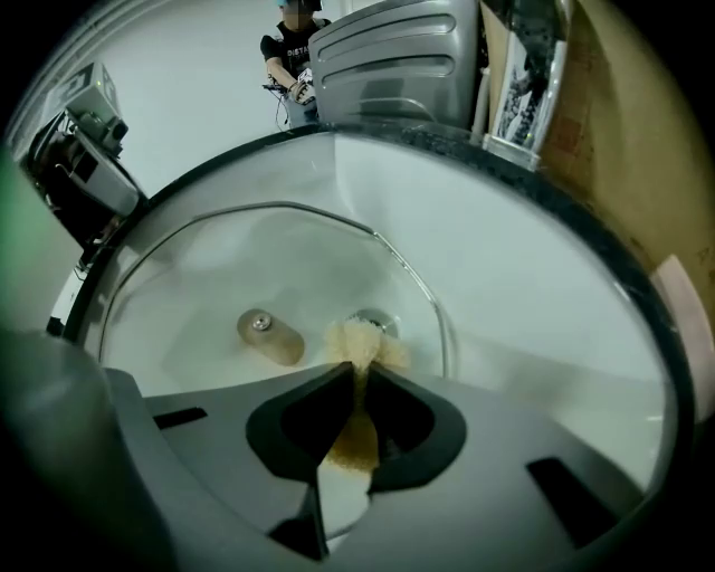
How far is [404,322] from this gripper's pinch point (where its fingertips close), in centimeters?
8.1

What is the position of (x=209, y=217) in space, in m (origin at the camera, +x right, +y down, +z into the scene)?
(-0.192, -0.085, 0.166)

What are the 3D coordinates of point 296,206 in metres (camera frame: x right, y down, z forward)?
(-0.086, -0.105, 0.211)

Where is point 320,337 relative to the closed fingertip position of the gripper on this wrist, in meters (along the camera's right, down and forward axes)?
(-0.034, 0.003, 0.060)

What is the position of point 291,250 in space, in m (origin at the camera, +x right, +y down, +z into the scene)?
(-0.086, -0.041, 0.201)

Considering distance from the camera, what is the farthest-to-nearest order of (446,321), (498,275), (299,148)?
(299,148)
(446,321)
(498,275)

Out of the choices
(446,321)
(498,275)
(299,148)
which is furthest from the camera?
(299,148)

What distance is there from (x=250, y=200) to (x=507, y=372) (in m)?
0.33

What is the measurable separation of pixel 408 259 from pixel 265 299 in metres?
0.17

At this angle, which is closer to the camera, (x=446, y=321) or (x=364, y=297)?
(x=446, y=321)

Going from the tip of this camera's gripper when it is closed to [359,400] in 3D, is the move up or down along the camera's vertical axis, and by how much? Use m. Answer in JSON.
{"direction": "down", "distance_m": 0.026}

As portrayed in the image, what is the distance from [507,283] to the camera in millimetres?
96

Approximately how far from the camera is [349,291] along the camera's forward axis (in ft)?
0.62

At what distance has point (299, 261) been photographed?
0.651 ft

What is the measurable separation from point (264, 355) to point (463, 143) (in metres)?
0.24

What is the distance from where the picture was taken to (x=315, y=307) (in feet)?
0.59

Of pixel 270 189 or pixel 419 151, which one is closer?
pixel 419 151

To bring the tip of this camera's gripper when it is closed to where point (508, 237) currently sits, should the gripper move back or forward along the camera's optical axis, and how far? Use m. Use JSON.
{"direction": "back", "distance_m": 0.022}

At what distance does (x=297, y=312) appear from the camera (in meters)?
0.17

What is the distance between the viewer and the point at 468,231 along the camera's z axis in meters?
0.11

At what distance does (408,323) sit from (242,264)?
0.666ft

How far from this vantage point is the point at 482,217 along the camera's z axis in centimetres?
9.5

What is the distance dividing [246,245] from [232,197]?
0.220 feet

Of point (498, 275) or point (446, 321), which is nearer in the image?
point (498, 275)

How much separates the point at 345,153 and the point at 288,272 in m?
0.17

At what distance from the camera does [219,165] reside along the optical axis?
0.15 metres

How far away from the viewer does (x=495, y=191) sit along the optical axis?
79 mm
